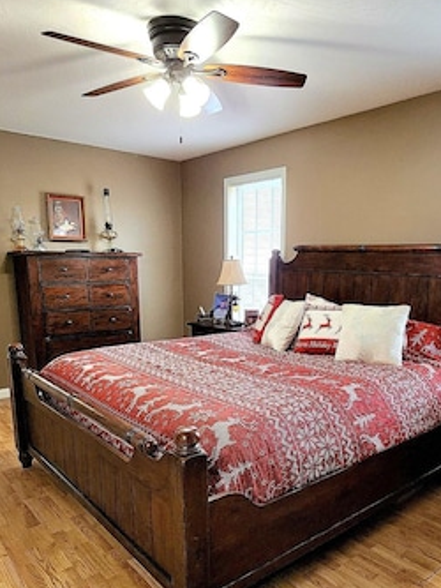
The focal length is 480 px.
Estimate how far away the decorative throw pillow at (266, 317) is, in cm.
360.0
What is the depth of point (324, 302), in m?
3.482
